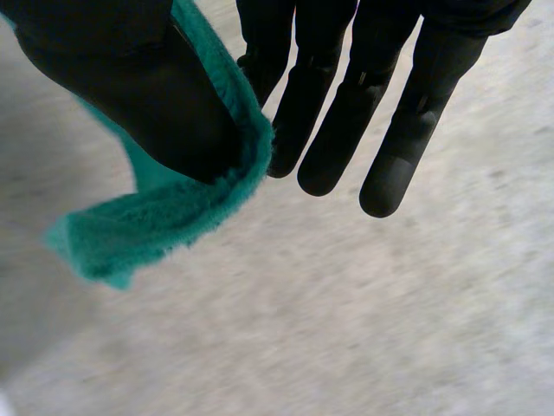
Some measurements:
> Can you tell how far point [218, 402] is from the camera, in cm? Number only.
51.5
> What's the depth of point [17, 288] in this frame, in cm? Number only.
49.0
> Looking at this photo, what's the depth of point [452, 321], in cm? Number only.
59.5
> Can you tell how far point [528, 311] is from the camera, in cm? Number only.
61.9
> For this image, is point [234, 275] less than 29 cm away from the camera? Answer yes or no.
no
